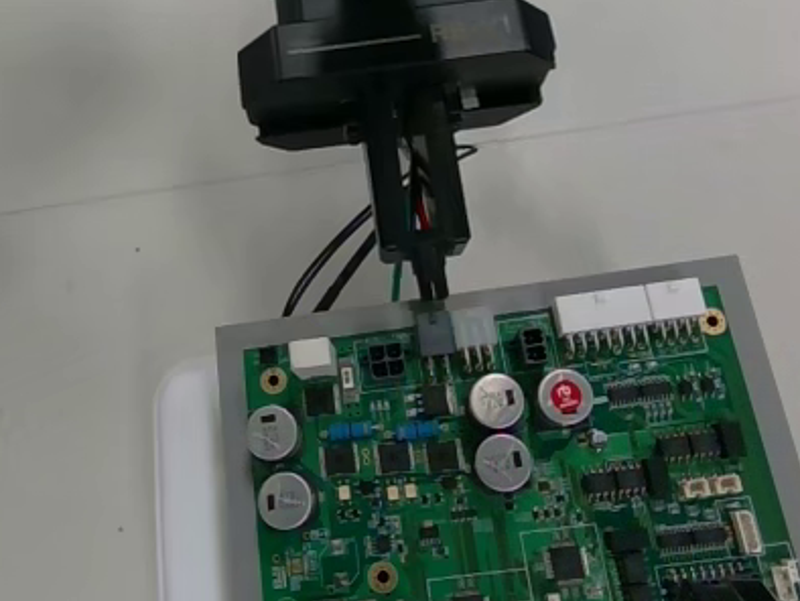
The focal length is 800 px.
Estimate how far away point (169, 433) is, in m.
0.344
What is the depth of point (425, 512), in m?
0.268
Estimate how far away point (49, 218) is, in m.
0.487
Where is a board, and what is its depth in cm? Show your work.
Location: (396, 593)
Edges: (258, 563), (781, 514)
Apparent span = sqrt((781 - 258)^2 + (563 - 514)^2) = 525 px
Real span ≈ 17.0 cm
Distance = focal length * real span / apparent span = 800 * 17.0 / 525 = 25.9 cm
